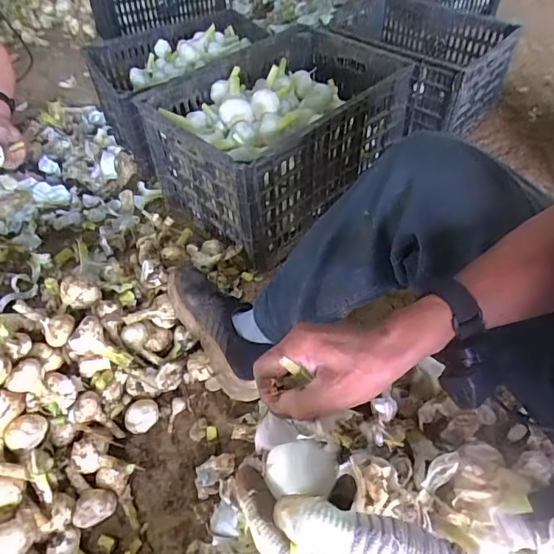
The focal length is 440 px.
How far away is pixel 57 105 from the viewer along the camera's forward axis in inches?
47.61

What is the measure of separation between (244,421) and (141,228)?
0.508 metres

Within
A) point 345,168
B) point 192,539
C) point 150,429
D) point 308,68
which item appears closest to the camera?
point 192,539

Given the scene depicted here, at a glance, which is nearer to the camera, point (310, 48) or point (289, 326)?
point (289, 326)

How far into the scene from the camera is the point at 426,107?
1083 mm

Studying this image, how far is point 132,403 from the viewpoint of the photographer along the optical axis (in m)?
0.691

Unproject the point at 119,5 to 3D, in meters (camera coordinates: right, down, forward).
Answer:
(-0.458, -0.790, 1.275)

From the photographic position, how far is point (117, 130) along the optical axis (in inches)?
45.45

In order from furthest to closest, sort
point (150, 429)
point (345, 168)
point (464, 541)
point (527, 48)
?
point (527, 48) > point (345, 168) > point (150, 429) > point (464, 541)

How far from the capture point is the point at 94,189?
42.06 inches

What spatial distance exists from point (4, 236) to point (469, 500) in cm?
99.8

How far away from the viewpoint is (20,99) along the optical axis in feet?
4.179

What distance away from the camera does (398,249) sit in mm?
465

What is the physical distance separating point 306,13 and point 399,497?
1424mm

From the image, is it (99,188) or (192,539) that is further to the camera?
(99,188)

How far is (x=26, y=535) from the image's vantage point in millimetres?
526

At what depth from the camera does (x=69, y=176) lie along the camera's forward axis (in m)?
1.074

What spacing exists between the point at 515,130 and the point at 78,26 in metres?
1.469

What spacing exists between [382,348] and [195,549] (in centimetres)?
43.5

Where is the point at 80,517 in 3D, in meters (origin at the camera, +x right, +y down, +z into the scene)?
(-0.258, 0.317, 0.577)

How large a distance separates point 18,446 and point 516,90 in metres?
1.494

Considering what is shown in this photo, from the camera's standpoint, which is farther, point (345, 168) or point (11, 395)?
point (345, 168)

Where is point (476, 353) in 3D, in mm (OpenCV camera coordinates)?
(159, 61, 349)
